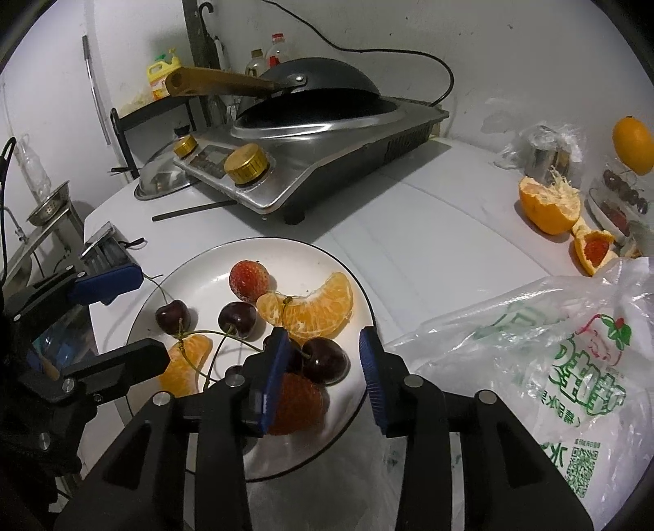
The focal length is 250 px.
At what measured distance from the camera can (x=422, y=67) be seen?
38.1cm

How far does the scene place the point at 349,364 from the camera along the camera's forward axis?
0.456ft

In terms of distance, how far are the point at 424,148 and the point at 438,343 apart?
403 mm

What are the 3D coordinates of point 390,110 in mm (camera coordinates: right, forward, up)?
(93, 289, 215)

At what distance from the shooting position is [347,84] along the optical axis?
1.116ft

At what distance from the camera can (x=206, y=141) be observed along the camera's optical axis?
33.2 cm

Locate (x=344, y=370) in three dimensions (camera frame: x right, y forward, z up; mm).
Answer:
(12, 135, -59)

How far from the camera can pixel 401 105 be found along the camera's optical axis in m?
0.328

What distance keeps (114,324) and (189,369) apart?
0.479ft

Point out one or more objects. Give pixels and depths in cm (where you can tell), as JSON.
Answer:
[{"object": "strawberry", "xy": [301, 404], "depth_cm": 10.9}, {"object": "stem", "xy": [290, 314], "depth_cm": 15.1}, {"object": "whole orange", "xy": [634, 139]}]

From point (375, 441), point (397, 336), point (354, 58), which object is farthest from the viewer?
point (354, 58)

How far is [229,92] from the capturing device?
0.726ft

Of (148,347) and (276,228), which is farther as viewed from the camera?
(276,228)

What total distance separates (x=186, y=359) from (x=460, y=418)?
164mm

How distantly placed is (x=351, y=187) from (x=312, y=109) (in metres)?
0.132

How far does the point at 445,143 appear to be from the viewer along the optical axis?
428mm

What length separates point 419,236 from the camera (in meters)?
0.240

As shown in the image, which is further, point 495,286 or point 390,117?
point 390,117
